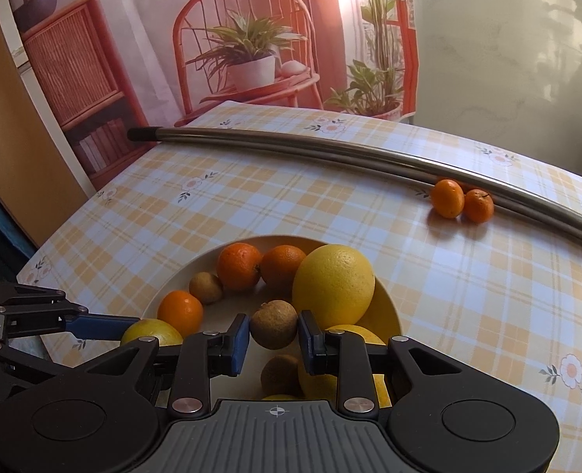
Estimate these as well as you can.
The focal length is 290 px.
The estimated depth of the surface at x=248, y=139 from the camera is 41.4 centimeters.
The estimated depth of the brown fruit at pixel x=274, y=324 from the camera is 12.9 centimeters.
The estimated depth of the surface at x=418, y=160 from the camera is 30.2 centimeters.
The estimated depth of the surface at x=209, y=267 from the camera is 24.5 centimeters.
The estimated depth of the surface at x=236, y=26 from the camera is 61.6 centimeters.
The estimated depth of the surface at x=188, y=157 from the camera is 45.0 centimeters.
